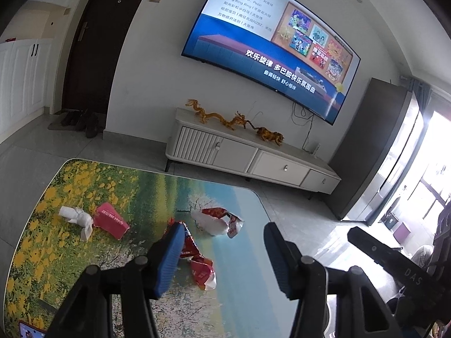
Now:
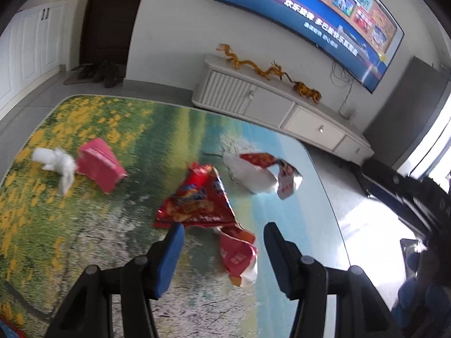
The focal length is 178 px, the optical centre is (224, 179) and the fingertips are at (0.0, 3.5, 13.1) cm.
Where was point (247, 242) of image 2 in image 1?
[206, 264]
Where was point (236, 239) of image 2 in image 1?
[200, 263]
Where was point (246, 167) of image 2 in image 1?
[206, 218]
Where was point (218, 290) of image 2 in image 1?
[193, 295]
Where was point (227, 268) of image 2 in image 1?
[197, 281]
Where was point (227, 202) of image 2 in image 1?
[193, 242]
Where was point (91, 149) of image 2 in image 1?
[104, 210]
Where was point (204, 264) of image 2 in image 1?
[183, 280]
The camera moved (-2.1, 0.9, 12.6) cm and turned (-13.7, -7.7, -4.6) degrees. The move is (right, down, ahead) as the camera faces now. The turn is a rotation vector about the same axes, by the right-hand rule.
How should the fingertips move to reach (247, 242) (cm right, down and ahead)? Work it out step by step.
Match in image 1: (206, 264)
Lens distortion: too large to triangulate
Depth by eye: about 16.0 cm
Right of the camera: about 2.2 cm
Down from the camera: about 6.0 cm
Offset = (right, down, depth) - fingertips = (2.2, 6.0, 16.0) - (0.0, 3.5, 13.1) = (2.2, 2.5, 2.9) cm
Would the fingertips close on that exact spot? no
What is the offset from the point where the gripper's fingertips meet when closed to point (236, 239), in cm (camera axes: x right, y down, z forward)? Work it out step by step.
Match in image 1: (200, 263)
Lens distortion: too large to triangulate
Depth by eye: about 16.3 cm
Right of the camera: about 1.2 cm
Down from the camera: about 5.7 cm
Offset = (right, down, depth) - fingertips = (1.2, 5.7, 16.3) - (0.0, 3.5, 13.1) = (1.2, 2.2, 3.2) cm
Would the fingertips close on that exact spot? no
